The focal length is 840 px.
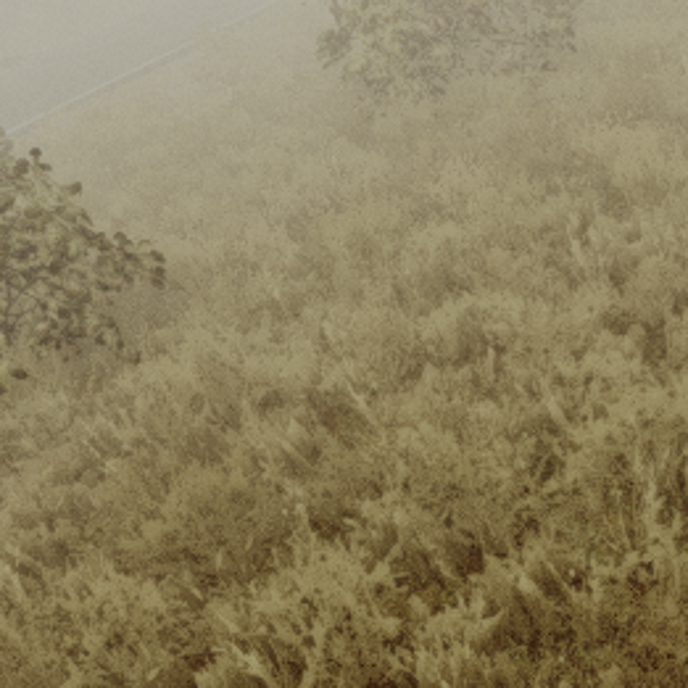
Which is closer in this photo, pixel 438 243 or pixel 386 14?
pixel 438 243

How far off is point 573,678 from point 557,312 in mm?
2288

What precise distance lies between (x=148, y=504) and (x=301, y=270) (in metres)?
3.28

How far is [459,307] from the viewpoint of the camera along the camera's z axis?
5.36m

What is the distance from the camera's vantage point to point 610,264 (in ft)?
17.9

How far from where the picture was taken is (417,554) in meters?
3.94

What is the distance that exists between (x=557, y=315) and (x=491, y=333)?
0.66m

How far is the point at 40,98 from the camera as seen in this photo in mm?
17352

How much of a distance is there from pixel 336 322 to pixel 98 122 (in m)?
7.83

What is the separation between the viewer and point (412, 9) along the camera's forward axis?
8.80 m

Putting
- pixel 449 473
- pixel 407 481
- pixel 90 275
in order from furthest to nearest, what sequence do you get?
1. pixel 90 275
2. pixel 407 481
3. pixel 449 473

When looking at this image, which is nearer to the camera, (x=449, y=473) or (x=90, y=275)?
(x=449, y=473)

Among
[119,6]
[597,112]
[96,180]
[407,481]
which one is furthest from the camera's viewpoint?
[119,6]

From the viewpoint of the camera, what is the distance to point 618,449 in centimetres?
362

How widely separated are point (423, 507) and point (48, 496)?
232cm

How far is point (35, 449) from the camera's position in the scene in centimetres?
591

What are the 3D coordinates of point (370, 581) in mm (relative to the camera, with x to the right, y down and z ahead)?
(127, 935, 3356)

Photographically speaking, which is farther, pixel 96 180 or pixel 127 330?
pixel 96 180

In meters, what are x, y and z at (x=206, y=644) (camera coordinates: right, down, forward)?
(-0.59, 1.38, 4.03)

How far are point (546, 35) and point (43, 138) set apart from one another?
7.43 m

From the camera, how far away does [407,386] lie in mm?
5143

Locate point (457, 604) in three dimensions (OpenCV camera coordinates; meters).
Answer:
(0.54, 1.19, 3.80)

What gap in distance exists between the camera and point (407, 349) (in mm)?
5226
